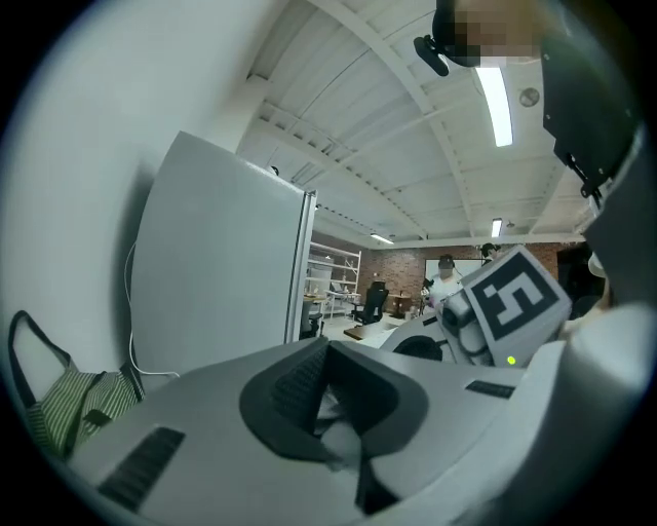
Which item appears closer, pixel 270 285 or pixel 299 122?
pixel 270 285

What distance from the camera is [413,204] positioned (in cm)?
356.7

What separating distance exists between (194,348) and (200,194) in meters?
0.512

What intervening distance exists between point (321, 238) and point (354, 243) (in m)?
1.155

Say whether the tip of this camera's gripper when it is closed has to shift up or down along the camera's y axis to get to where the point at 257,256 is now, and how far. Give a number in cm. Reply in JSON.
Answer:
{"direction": "up", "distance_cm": 7.4}

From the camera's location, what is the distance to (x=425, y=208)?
11.654ft

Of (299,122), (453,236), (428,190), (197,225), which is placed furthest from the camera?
(453,236)

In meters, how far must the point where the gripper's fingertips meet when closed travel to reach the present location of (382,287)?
3.451

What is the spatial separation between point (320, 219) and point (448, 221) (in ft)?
13.058

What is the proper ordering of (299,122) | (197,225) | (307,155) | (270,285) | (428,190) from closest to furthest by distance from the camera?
(197,225), (270,285), (299,122), (307,155), (428,190)

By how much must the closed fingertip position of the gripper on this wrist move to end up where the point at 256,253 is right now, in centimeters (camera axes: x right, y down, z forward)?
(-27.6, -8.5, 44.9)

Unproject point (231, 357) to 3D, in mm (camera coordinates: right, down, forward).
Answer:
(-363, 365, 482)

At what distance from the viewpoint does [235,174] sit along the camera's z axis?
471mm

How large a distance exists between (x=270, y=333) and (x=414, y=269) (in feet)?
17.980

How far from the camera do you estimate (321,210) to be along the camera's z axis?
4665 millimetres

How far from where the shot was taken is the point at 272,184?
0.588 meters

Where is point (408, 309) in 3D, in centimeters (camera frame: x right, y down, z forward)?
(282.1, 167.2, 488.6)

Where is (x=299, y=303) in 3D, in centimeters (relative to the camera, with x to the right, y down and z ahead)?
(-12.3, 19.0, 68.0)

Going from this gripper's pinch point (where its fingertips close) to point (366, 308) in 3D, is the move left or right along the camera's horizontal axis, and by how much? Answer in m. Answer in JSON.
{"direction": "right", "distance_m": 0.895}

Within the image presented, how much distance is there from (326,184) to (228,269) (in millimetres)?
3341

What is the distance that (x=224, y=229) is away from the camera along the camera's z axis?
18.37 inches

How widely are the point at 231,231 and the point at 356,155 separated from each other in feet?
7.809

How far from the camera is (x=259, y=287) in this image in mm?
574

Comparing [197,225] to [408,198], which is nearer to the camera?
[197,225]

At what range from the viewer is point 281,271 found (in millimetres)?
643

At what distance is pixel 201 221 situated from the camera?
1.342 ft

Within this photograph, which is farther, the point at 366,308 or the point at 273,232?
the point at 366,308
